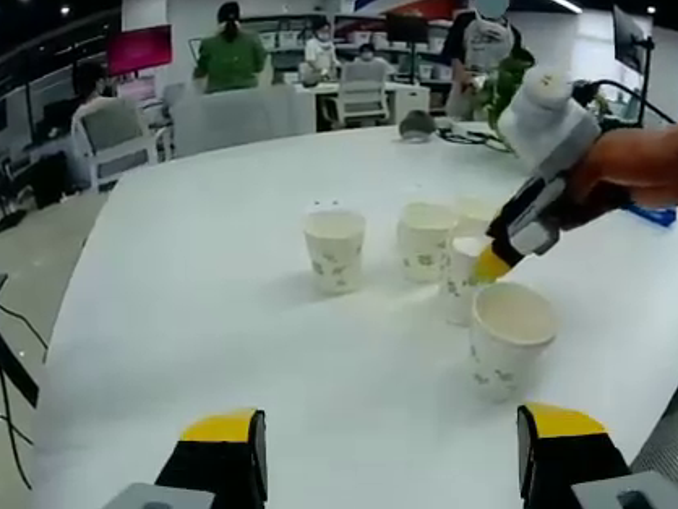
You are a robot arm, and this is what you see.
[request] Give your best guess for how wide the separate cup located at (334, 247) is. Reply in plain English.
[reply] The true width of the separate cup located at (334, 247) is 62 mm.
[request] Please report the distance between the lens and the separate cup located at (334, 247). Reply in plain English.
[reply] Measured from the camera, the separate cup located at (334, 247) is 373 mm away.
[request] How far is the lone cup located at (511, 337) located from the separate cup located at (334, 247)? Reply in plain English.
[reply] Measured point to point, the lone cup located at (511, 337) and the separate cup located at (334, 247) are 209 mm apart.
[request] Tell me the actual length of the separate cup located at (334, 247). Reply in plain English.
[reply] The actual length of the separate cup located at (334, 247) is close to 106 mm.
